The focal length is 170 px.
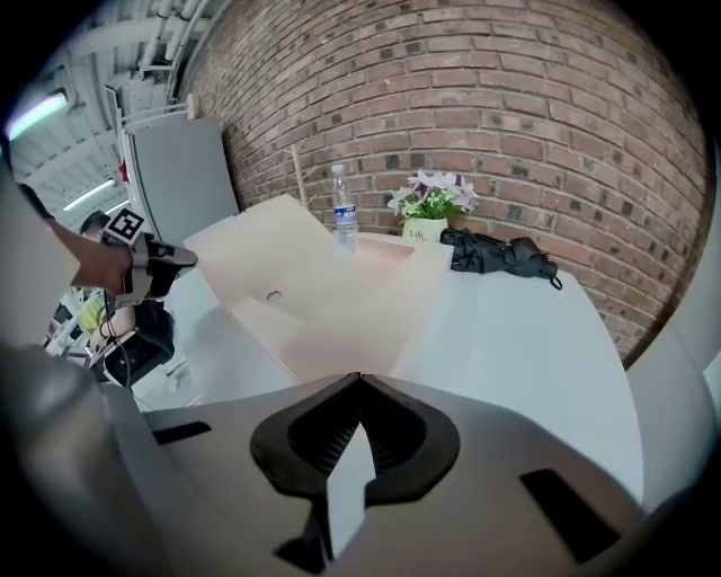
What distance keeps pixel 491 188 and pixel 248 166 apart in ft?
3.715

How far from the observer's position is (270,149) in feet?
1.967

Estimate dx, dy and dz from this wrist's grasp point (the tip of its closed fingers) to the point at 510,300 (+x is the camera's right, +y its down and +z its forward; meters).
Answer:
(0.274, -0.036, 0.133)

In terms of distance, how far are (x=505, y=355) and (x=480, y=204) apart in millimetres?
408

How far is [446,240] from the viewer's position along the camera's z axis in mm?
307

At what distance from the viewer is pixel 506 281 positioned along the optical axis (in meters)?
0.281

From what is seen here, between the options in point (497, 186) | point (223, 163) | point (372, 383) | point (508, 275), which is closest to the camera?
point (372, 383)

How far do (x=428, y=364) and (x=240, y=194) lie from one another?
1.335m

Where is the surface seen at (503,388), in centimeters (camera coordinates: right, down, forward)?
(16.1, 10.9, 14.0)

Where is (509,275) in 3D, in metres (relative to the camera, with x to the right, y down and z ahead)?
(0.321, -0.032, 0.291)

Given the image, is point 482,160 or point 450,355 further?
point 482,160

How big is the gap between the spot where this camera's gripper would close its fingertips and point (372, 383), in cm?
2.2

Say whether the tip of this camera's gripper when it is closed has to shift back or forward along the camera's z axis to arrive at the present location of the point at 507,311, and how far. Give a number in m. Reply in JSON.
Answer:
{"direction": "forward", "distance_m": 0.115}

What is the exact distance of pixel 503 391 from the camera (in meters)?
0.137

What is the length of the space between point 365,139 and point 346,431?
0.656m

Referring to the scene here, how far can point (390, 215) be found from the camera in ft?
1.763

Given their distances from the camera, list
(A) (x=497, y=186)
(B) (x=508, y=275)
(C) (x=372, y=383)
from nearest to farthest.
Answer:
1. (C) (x=372, y=383)
2. (B) (x=508, y=275)
3. (A) (x=497, y=186)

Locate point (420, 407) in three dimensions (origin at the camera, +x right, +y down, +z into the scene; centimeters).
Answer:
(2.7, 5.1, 6.3)

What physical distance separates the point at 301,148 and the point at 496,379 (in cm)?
86.6

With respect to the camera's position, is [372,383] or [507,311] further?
[507,311]

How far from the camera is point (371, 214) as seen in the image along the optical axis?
570mm

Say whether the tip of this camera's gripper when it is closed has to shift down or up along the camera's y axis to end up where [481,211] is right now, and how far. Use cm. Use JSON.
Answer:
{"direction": "up", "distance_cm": 27.3}

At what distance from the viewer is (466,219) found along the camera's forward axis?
41.8 centimetres

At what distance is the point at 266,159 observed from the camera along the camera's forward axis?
2.112 ft

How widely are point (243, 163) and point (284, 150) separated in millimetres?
399

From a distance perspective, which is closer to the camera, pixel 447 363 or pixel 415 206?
pixel 447 363

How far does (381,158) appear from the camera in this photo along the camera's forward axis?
0.442 m
